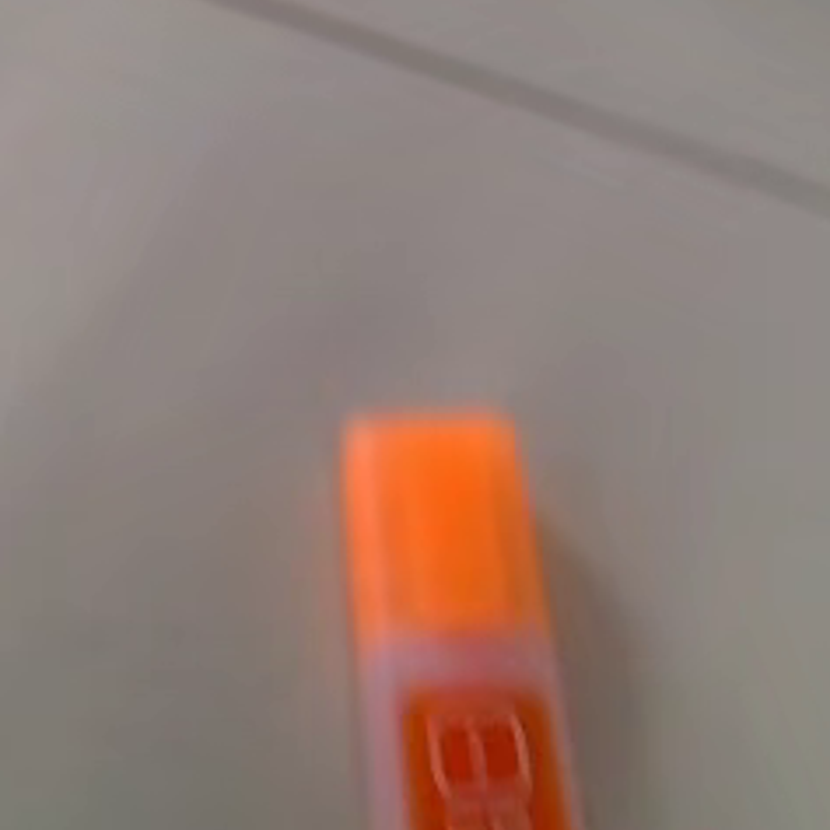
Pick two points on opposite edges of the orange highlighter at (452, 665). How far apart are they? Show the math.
Real size: about 2.8 cm
Opposite edges: (359, 677), (554, 652)
Size in the image = sqrt((554 - 359)^2 + (677 - 652)^2) = 197 px
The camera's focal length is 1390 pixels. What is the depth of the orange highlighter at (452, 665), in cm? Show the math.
Depth = focal length * real size / size in the image = 1390 * 2.8 / 197 = 19.8 cm
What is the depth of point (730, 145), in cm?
29.0
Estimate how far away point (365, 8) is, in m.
0.303
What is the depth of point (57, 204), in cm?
25.2
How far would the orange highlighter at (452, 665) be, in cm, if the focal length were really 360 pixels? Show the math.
Depth = focal length * real size / size in the image = 360 * 2.8 / 197 = 5.1 cm
